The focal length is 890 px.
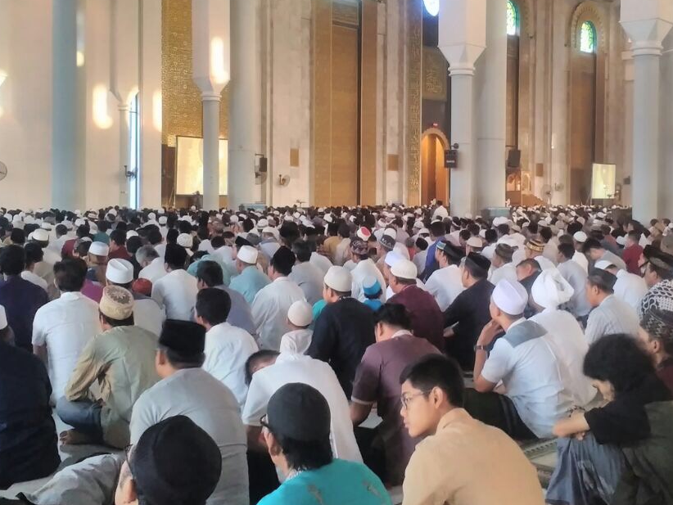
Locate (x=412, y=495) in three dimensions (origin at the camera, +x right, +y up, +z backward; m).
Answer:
(0.18, -0.56, -2.06)

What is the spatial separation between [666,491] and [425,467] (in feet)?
4.26

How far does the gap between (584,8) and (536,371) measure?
2196 centimetres

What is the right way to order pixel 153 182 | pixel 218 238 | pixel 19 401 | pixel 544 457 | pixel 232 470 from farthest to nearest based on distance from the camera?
pixel 153 182, pixel 218 238, pixel 544 457, pixel 19 401, pixel 232 470

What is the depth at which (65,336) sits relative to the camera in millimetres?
4085

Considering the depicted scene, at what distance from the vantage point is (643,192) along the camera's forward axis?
424 inches

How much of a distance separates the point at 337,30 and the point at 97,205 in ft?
19.3

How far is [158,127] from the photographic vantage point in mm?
16620

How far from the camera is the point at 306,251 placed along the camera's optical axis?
6.23 m

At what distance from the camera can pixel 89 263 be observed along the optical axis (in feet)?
21.2

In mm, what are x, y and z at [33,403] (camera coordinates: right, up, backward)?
(-1084, -539, -3297)

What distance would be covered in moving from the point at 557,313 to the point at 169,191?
13.7 m

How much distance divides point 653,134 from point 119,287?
8706mm

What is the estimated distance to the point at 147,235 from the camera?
24.5 ft

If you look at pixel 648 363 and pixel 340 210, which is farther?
pixel 340 210

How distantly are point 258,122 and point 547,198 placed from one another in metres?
9.59

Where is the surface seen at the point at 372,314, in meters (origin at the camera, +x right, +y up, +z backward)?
(0.17, -0.29, -4.14)

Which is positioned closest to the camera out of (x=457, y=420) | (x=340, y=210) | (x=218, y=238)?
(x=457, y=420)

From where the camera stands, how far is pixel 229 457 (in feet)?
8.60

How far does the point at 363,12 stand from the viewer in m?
18.1

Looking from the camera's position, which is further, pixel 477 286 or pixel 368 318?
pixel 477 286

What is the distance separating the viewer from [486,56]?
481 inches
